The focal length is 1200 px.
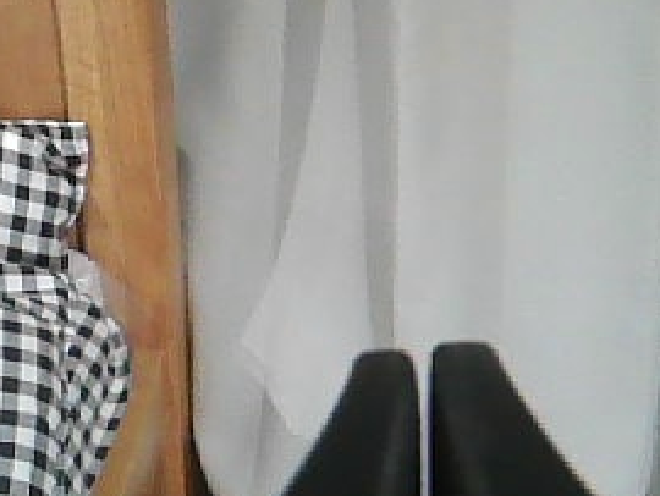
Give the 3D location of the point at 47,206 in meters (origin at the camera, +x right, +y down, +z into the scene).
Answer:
(-0.195, -0.030, 0.862)

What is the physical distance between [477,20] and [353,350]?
0.297 m

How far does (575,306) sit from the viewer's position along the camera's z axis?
3.324 feet

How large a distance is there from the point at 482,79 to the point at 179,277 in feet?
0.933

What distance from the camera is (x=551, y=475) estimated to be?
0.305 ft

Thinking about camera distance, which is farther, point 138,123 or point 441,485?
point 138,123

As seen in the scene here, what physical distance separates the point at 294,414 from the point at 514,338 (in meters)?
0.196

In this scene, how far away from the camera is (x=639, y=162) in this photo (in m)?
0.950

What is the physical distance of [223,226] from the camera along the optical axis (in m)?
0.999

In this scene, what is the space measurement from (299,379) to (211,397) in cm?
7.6

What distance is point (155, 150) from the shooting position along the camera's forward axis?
874mm

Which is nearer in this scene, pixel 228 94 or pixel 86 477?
pixel 86 477

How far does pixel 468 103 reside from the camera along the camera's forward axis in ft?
3.037

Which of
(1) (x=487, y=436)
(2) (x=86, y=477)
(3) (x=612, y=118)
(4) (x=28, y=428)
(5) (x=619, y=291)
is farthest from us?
(5) (x=619, y=291)

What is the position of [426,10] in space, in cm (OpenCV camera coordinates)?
(7.0, -17.2, 86.9)

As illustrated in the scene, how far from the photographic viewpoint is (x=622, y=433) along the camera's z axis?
1.062 meters

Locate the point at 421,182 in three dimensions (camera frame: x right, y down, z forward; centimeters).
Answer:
(7.1, -5.0, 93.0)

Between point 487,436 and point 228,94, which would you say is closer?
point 487,436

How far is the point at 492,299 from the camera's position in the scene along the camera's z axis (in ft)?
3.334

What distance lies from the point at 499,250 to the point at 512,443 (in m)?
0.911

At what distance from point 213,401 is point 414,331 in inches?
7.34

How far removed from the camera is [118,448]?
0.866 meters

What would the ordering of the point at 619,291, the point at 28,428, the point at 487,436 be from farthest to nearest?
the point at 619,291 → the point at 28,428 → the point at 487,436
